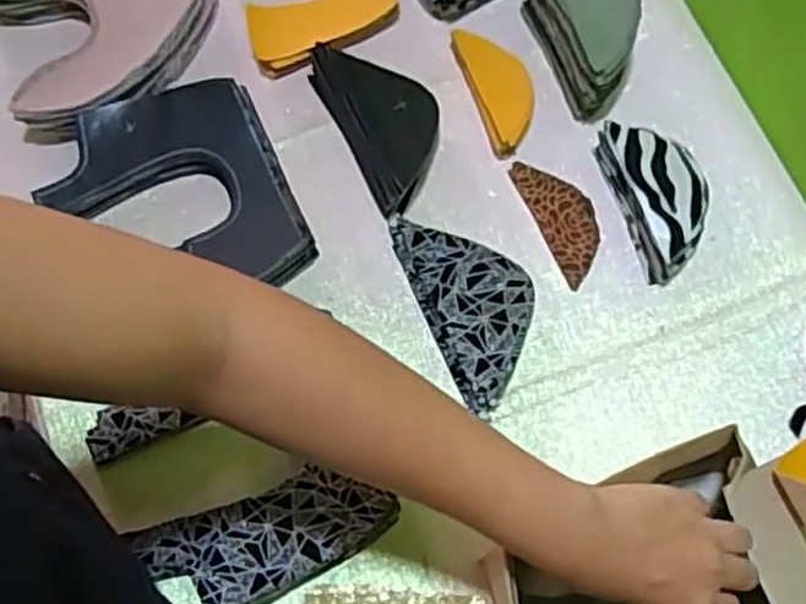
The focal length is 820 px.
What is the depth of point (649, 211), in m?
0.585
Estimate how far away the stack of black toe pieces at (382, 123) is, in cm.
64.2
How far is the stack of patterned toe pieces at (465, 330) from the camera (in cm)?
59.8
